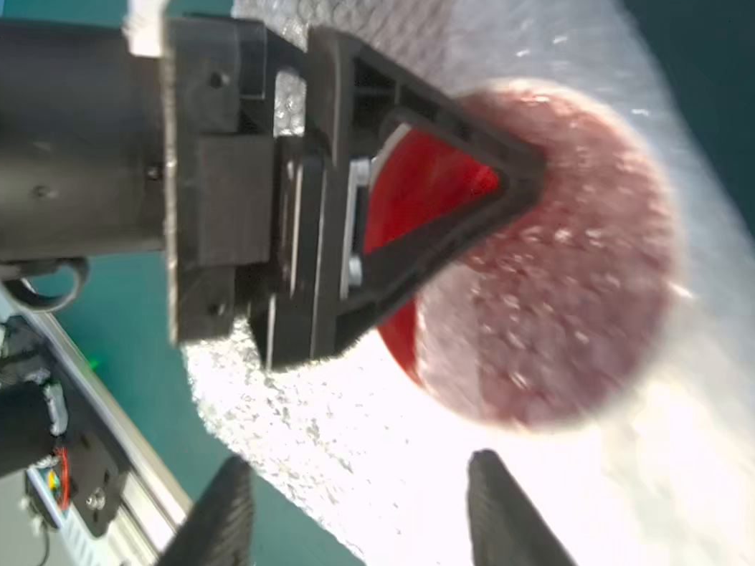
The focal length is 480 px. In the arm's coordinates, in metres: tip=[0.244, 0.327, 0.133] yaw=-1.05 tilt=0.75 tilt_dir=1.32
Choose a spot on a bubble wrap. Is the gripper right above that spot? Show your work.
Bubble wrap: at (709, 501)
Spot straight below the gripper: (516, 373)
Gap right in the image ≈ 0.063 m
Gap up in the image ≈ -0.031 m
Image right, in the arm's axes = (cos(yaw), sin(yaw)) = (cos(-1.05), sin(-1.05)) = (0.498, -0.867)
Image up, in the arm's axes = (-sin(yaw), cos(yaw)) = (0.867, 0.498)
Move = gap right × image right + gap up × image up = 0.063 × (0.498, -0.867) + (-0.031) × (0.867, 0.498) = (0.004, -0.070) m
Goal = tip + move = (0.244, 0.327) + (0.004, -0.070) = (0.248, 0.257) m
Length of the move = √(0.004² + (-0.070)²) = 0.070 m
Lined up (within 0.02 m)? 0.070 ≥ 0.02, so no
